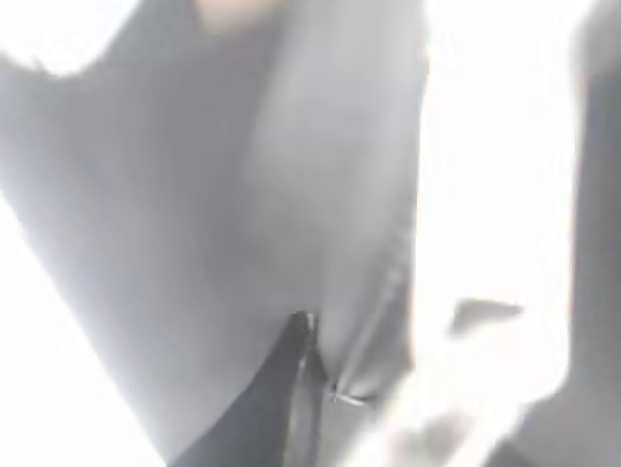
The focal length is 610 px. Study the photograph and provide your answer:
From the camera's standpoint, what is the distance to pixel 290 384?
9.2cm

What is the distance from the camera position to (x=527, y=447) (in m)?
0.158

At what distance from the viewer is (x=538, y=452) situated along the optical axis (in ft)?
0.516

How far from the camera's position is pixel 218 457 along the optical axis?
0.244ft

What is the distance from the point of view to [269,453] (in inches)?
2.94

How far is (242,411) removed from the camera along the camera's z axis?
0.280 ft

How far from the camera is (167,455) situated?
0.552 feet
